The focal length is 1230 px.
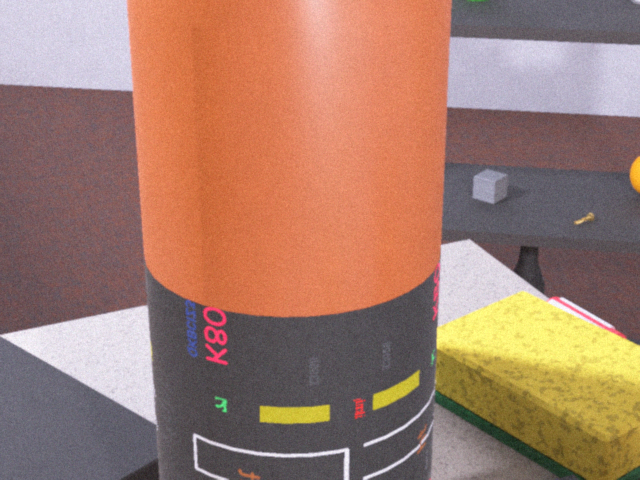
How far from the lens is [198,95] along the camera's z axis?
307 mm

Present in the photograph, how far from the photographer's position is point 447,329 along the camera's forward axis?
572 millimetres

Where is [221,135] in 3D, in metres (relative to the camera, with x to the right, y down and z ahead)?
(-0.025, -0.026, 0.308)

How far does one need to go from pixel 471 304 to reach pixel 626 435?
0.174 m

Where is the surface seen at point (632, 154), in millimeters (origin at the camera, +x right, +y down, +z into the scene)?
(766, -209, 3008)

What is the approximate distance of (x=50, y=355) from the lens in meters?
0.614

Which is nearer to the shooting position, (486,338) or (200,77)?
(200,77)

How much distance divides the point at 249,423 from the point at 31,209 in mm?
2451

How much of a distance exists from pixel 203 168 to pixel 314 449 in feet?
0.287

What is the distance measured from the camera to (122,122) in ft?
10.591

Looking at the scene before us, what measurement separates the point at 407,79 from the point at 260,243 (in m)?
0.057

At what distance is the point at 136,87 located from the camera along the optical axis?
32.9cm

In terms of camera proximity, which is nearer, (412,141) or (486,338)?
(412,141)

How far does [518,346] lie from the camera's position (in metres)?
0.558

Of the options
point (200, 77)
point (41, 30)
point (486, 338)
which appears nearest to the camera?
point (200, 77)

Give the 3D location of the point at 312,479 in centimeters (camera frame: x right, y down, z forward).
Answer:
(-0.2, 6.8, 34.9)

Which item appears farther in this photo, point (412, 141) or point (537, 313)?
point (537, 313)

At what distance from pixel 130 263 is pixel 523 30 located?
1080 mm

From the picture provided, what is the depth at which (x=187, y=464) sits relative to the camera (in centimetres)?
36.2

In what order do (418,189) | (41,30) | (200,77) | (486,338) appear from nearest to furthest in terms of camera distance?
(200,77) < (418,189) < (486,338) < (41,30)

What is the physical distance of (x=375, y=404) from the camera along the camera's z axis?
1.136 ft

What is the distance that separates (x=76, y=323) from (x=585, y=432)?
0.278 metres

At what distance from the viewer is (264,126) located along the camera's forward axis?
30.4 cm
